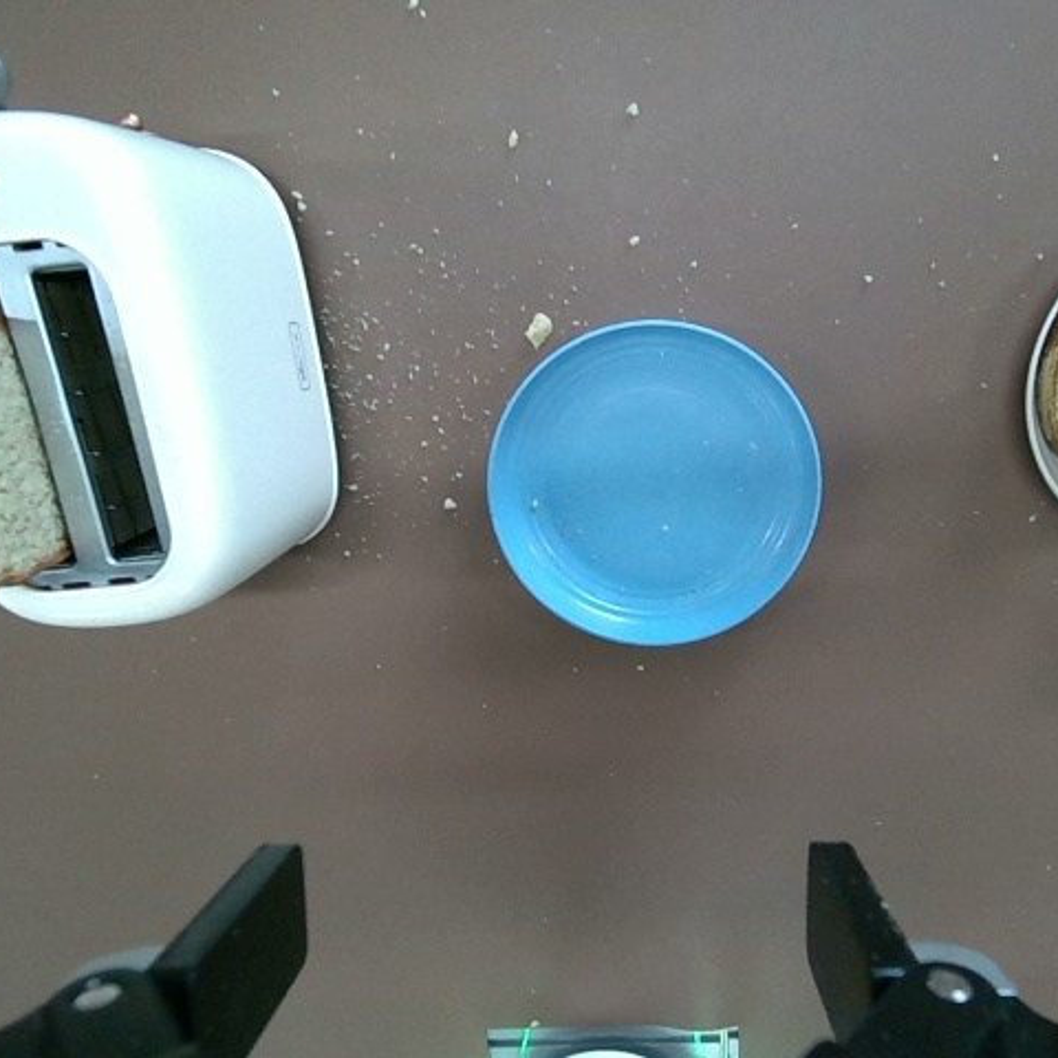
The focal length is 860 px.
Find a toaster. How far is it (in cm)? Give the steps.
Pixel: (137, 263)
Opposite edges: (67, 114), (167, 616)
Size in pixels = √((167 − 67)² + (616 − 114)²) = 512 px
True size ≈ 21.3 cm
Distance from the camera = focal length × true size / size in pixels = 860 × 21.3 / 512 = 35.8 cm
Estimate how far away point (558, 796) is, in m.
0.597
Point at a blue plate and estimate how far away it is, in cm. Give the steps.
Pixel: (653, 461)
Opposite edges: (490, 483), (821, 483)
Size in pixels = 821 − 490 = 331 px
True size ≈ 19.7 cm
Distance from the camera = focal length × true size / size in pixels = 860 × 19.7 / 331 = 51.2 cm
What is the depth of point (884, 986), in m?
0.110
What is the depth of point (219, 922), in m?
0.120
